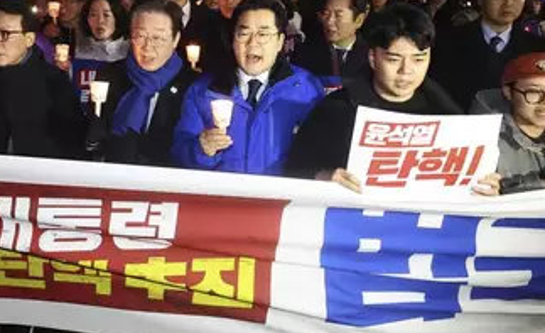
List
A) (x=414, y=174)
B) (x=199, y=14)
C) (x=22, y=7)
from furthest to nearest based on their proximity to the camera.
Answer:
(x=199, y=14) → (x=22, y=7) → (x=414, y=174)

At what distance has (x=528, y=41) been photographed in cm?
541

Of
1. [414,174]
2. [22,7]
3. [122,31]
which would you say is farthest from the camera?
[122,31]

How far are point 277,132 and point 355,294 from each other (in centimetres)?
90

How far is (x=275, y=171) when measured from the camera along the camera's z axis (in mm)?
3249

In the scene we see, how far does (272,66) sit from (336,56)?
6.67ft

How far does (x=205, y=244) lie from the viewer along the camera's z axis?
2827mm

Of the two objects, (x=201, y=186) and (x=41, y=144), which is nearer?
(x=201, y=186)

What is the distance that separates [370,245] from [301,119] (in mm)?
804

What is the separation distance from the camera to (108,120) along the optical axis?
377 cm

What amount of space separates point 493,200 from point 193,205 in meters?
1.35

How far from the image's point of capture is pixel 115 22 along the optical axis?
4.88 m

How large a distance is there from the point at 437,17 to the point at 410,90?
554 centimetres

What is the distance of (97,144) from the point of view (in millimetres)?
3548

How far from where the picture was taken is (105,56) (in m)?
4.95

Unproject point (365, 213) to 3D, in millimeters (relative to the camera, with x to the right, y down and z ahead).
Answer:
(409, 208, 2805)

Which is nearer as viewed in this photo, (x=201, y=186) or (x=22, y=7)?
(x=201, y=186)

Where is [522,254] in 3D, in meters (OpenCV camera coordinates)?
(1.14, 0.40, 2.97)

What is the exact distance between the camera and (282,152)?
128 inches

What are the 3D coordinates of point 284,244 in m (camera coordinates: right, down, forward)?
(0.04, 0.36, 2.85)

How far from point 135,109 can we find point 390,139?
65.5 inches

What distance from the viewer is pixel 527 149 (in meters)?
3.08

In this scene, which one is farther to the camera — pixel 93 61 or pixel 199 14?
pixel 199 14
